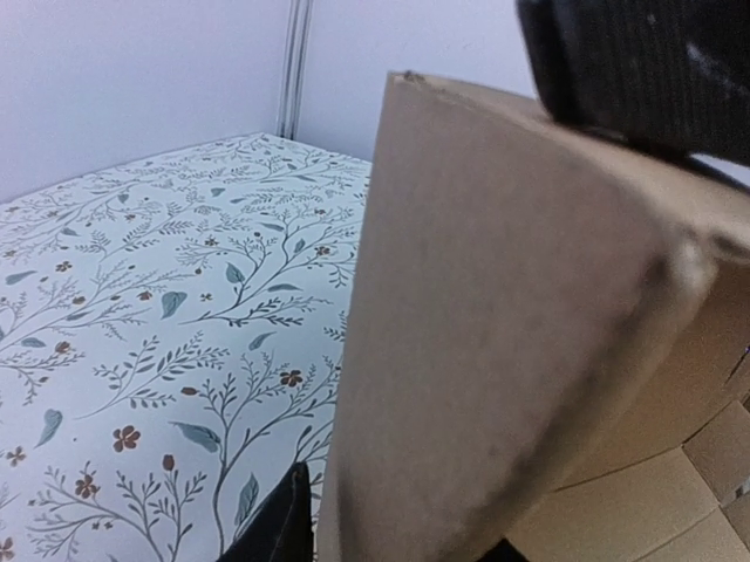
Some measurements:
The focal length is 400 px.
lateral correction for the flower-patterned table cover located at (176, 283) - left
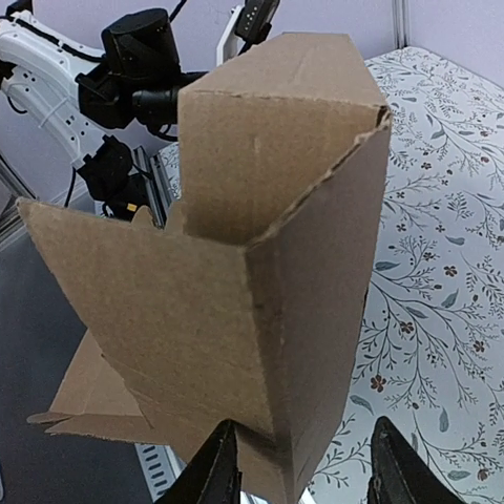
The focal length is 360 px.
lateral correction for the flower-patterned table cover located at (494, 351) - right
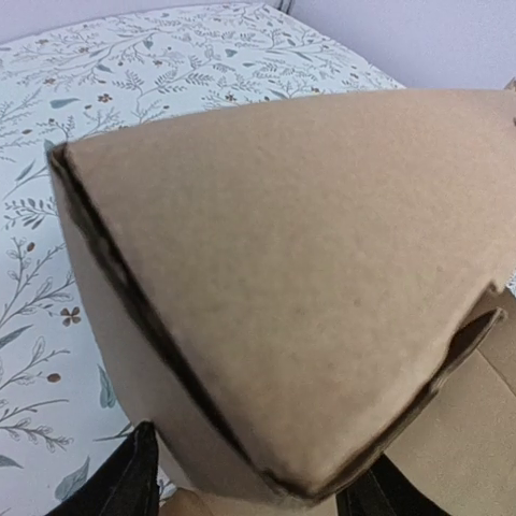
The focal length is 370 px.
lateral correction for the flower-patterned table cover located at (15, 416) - left
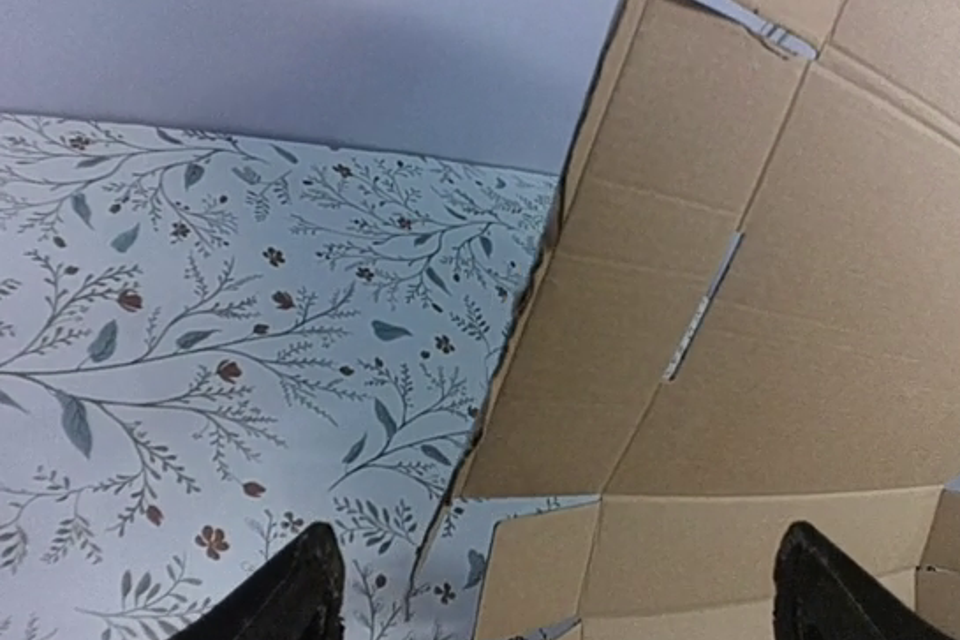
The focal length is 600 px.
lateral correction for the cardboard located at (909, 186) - right
